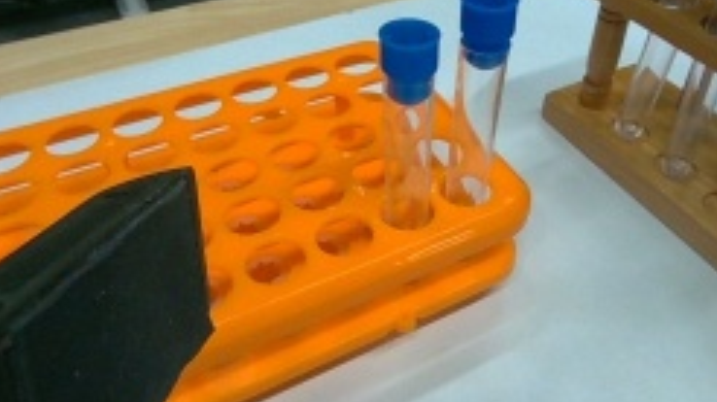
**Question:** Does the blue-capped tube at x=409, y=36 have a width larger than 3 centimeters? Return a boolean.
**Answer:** False

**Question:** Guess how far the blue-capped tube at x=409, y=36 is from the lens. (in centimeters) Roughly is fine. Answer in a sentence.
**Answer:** The blue-capped tube at x=409, y=36 appears at a camera distance of 17 centimeters.

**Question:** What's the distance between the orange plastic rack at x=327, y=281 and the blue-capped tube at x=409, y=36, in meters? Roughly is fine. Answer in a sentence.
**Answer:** The distance separating the orange plastic rack at x=327, y=281 and the blue-capped tube at x=409, y=36 is roughly 0.07 meters.

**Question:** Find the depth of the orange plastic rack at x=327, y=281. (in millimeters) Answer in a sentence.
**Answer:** Relative to the camera, the orange plastic rack at x=327, y=281 sits at a depth of 186 millimeters.

